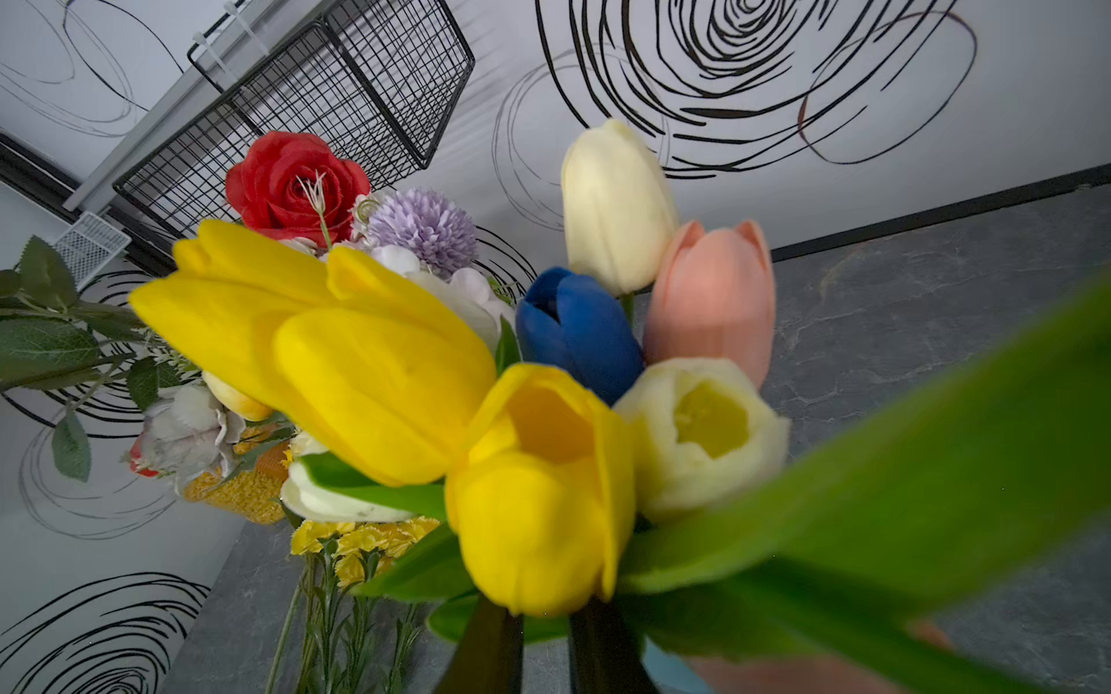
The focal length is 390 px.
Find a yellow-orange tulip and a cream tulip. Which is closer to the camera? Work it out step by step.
Yellow-orange tulip: at (330, 340), depth ≈ 6.6 cm
Cream tulip: at (619, 208), depth ≈ 10.1 cm
Depths: 6.6 < 10.1
Answer: yellow-orange tulip
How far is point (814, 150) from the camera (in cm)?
39.2
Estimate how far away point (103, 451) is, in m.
0.581
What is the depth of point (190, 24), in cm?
39.0
